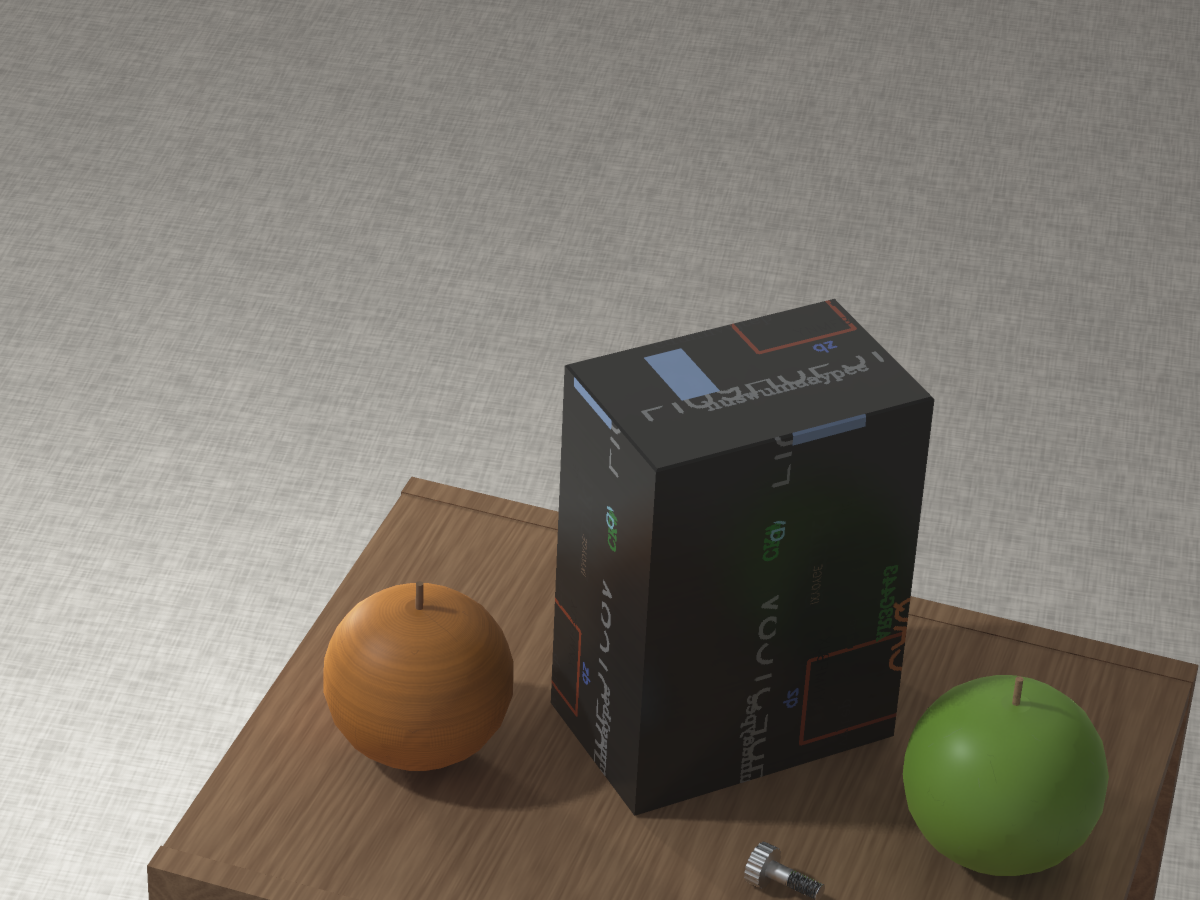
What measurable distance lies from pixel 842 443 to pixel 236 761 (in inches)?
9.31

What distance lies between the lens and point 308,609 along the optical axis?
2.00 m

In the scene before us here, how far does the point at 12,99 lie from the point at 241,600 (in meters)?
0.64

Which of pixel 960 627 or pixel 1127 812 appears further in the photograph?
pixel 960 627

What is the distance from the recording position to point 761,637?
1.08 m

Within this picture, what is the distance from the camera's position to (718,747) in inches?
43.29

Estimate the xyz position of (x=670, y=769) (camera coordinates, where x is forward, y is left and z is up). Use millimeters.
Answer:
(1095, -23, -106)

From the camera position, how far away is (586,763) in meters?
1.12

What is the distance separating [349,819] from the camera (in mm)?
1093

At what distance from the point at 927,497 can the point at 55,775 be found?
0.60m

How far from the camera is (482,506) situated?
1.24m

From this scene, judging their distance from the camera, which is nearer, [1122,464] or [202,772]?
[202,772]

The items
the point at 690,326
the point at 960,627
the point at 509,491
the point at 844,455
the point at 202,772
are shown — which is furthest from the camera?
the point at 690,326

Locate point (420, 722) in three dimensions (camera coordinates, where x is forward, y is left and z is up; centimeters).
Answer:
(108.0, 5.9, -8.9)

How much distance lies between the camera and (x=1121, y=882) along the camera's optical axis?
3.555 ft

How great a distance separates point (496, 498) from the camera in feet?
4.07

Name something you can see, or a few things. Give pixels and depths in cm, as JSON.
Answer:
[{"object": "box", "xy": [735, 551], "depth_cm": 105.2}]

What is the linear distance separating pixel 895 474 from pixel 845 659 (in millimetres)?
74
